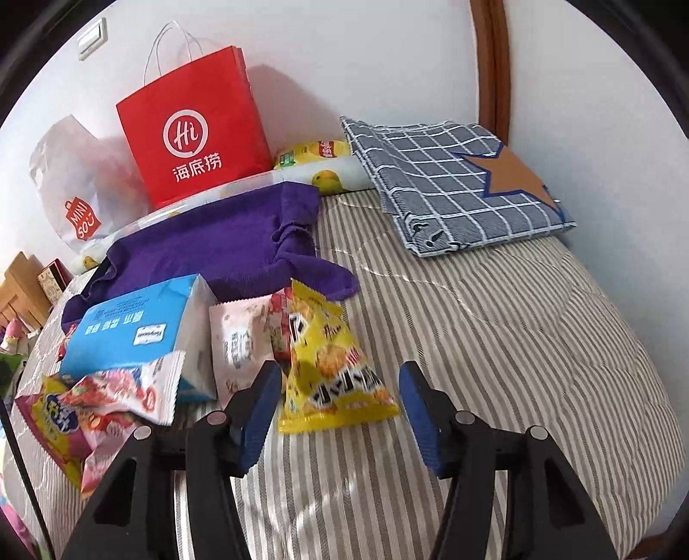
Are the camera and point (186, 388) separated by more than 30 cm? No
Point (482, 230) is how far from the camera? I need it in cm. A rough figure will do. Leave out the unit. 23
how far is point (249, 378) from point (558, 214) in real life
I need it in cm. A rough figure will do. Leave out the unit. 38
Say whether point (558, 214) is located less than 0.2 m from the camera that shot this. No
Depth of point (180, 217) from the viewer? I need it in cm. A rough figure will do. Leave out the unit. 34
